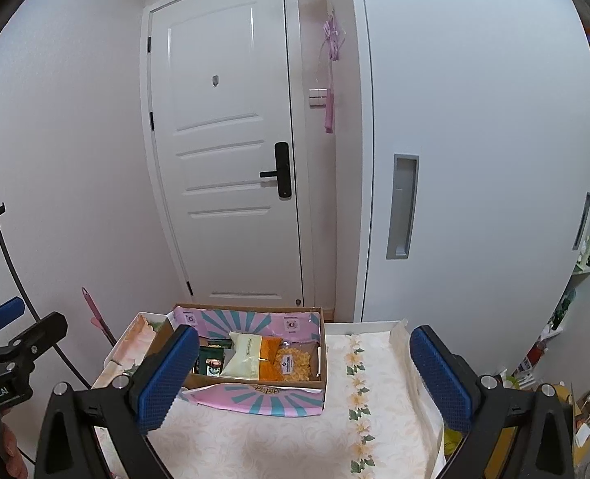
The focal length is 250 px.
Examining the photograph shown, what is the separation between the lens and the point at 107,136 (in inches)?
33.76

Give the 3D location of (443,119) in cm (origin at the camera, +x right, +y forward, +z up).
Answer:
(24.9, 33.6, 21.1)

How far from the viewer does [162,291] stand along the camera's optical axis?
52.75 inches

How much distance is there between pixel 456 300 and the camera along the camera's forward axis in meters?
0.497

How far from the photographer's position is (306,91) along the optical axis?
1.012 meters

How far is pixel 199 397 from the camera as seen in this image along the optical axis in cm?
35.1

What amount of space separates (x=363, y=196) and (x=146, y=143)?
4.213ft

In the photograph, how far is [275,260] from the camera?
1411mm

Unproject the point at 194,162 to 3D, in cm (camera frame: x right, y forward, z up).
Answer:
(-52.8, 120.5, 41.1)

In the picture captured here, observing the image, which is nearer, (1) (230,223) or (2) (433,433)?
(2) (433,433)

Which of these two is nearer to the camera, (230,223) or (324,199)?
(324,199)

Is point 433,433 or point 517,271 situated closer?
point 433,433

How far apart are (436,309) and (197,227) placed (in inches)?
49.71

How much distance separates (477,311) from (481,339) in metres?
0.151

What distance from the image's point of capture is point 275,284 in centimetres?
148.8

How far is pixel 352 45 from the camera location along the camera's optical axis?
1.114 feet

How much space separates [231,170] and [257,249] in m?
0.461

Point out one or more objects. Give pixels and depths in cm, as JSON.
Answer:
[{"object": "pale yellow bag", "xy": [244, 356], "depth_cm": 37.7}, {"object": "orange packet", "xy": [271, 360], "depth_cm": 39.0}, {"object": "white cabinet", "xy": [466, 183], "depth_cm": 38.0}]
